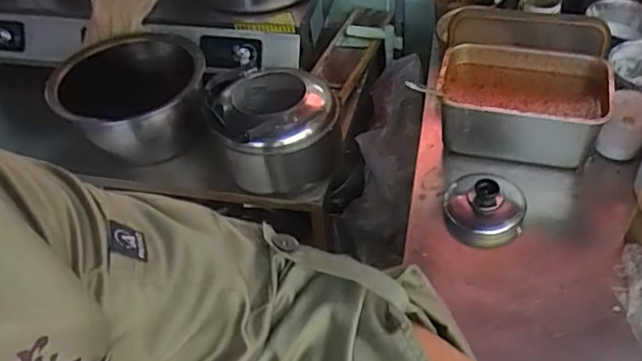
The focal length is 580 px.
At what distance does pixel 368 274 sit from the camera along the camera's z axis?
0.349 metres

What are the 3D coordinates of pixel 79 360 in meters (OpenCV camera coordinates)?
(-0.091, 0.069, 0.229)

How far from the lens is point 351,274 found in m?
0.348

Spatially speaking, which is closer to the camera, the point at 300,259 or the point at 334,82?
the point at 300,259

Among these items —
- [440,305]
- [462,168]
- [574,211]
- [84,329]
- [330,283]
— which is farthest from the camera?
[462,168]

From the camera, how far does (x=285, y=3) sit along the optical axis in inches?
48.01

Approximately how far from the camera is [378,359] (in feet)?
1.056

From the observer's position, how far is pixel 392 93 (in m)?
1.220

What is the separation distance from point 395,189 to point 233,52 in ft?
1.439

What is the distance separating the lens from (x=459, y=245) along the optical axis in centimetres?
85.8

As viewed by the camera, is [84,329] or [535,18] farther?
[535,18]

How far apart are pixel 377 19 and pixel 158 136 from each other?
0.564m

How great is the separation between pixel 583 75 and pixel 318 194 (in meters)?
0.501

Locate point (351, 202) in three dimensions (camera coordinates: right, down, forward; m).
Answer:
(0.071, 0.051, 1.308)

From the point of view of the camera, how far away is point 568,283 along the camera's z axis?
78.6cm

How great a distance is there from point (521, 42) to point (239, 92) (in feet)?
1.787

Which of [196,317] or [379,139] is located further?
[379,139]

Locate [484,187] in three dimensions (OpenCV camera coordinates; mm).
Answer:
(251, 11, 875)

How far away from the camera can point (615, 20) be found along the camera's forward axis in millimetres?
1078

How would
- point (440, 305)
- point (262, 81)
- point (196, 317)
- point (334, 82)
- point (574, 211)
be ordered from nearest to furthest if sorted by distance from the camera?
1. point (196, 317)
2. point (440, 305)
3. point (574, 211)
4. point (262, 81)
5. point (334, 82)

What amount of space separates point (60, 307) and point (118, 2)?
3.922ft

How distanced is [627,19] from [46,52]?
1185 millimetres

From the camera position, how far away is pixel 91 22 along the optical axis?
1318 mm
